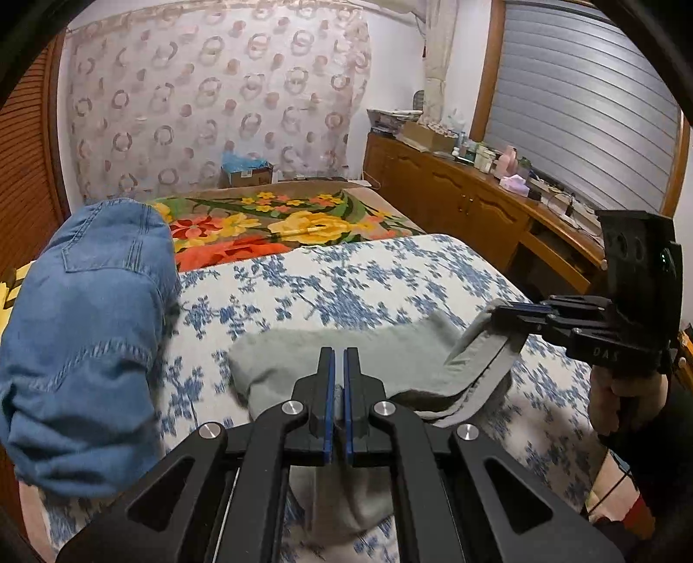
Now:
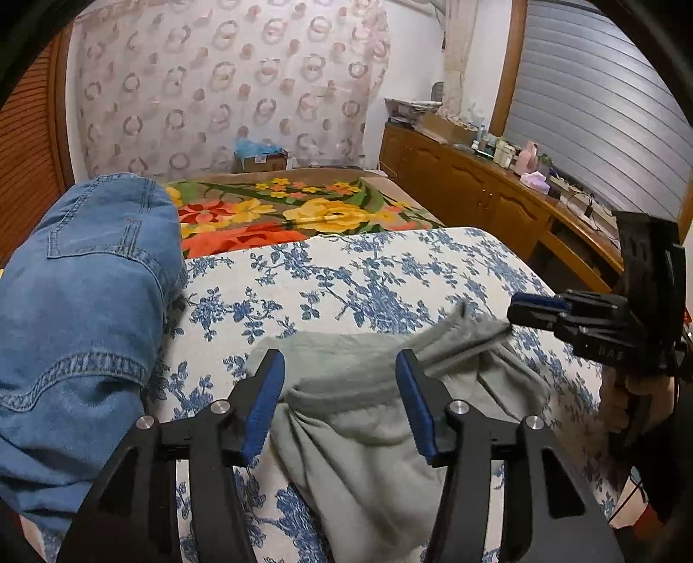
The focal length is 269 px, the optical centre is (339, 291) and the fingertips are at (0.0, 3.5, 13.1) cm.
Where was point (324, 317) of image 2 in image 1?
[295, 318]
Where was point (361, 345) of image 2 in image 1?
[324, 340]
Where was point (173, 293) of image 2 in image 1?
[170, 300]
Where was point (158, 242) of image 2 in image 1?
[156, 258]
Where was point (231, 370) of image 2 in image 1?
[218, 362]
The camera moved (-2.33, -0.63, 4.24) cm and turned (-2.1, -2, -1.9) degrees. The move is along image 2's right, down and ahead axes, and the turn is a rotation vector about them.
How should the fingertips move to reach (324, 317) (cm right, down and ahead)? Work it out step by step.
Same point in image 1: (295, 318)
Lens distortion: small
Without the rotation = (295, 318) rotated by (2.1, 2, 1.9) degrees = (304, 307)
Shift in x = 304 - 324 = -20 px
Pixels from centre = 304 - 339 = -35 px
Depth = (focal length * move right - pixels from centre * move ahead) / shift = (269 * (-2.33) - (-35) * 4.24) / (-20) = (-626.77 - (-148.4)) / (-20) = -478.37 / (-20) = 23.9 cm
Right of the camera = (x - centre x) * depth / focal length = (324 - 339) * 23.9 / 269 = -1.3 cm
Down from the camera = (y - centre y) * depth / focal length = (317 - 291) * 23.9 / 269 = 2.3 cm
Offset = (right, down, depth) - fingertips = (-1.3, 2.3, 23.9) - (0.0, 3.5, 13.1) = (-1.3, -1.2, 10.8) cm
Between the fingers? no
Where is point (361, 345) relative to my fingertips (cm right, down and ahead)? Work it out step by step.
Same point in image 1: (324, 340)
Lens distortion: small
Without the rotation = (324, 340) rotated by (2.1, 2, 1.9) degrees = (332, 329)
Shift in x = 332 - 361 = -29 px
Pixels from centre = 332 - 339 = -7 px
Depth = (focal length * move right - pixels from centre * move ahead) / shift = (269 * (-2.33) - (-7) * 4.24) / (-29) = (-626.77 - (-29.68)) / (-29) = -597.09 / (-29) = 20.6 cm
Right of the camera = (x - centre x) * depth / focal length = (361 - 339) * 20.6 / 269 = 1.7 cm
Down from the camera = (y - centre y) * depth / focal length = (345 - 291) * 20.6 / 269 = 4.1 cm
Offset = (right, down, depth) - fingertips = (1.7, 4.1, 20.6) - (0.0, 3.5, 13.1) = (1.7, 0.6, 7.5) cm
Between the fingers? no
